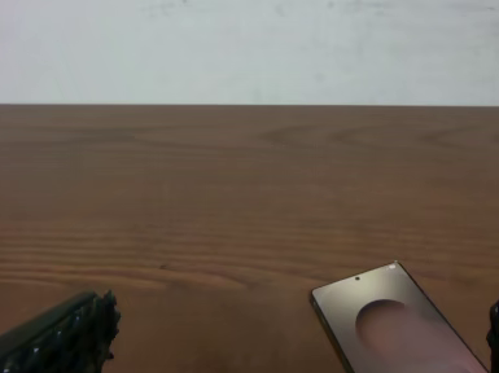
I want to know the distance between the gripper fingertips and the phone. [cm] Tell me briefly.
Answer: Looks like 19.5 cm.
